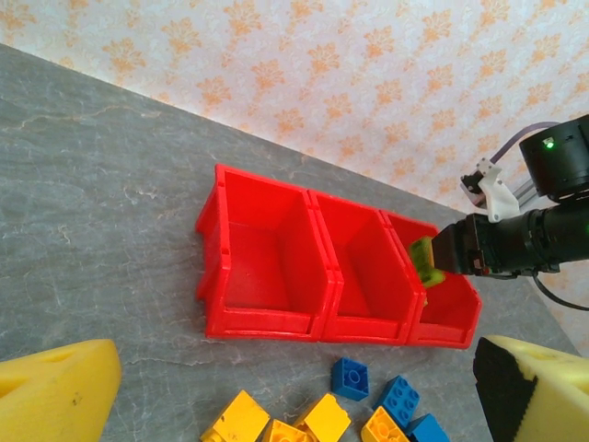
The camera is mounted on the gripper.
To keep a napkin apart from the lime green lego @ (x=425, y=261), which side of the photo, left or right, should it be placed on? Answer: left
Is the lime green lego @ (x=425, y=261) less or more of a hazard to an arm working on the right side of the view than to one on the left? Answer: more
